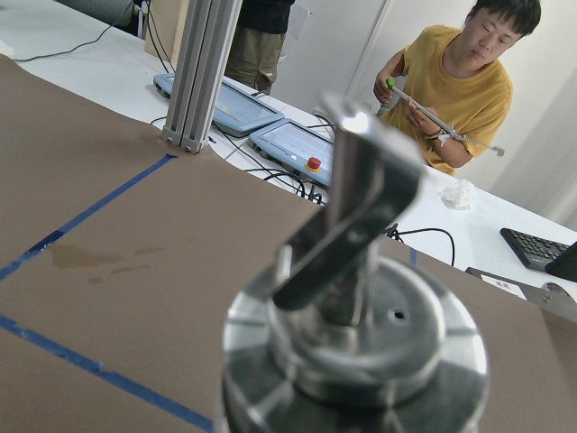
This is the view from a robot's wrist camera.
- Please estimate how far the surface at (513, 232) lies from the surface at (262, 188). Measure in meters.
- 0.740 m
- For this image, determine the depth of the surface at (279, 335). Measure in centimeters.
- 14.2 cm
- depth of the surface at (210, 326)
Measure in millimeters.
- 410 mm
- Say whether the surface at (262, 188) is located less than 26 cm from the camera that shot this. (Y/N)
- N
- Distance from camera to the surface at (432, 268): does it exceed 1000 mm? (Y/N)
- N
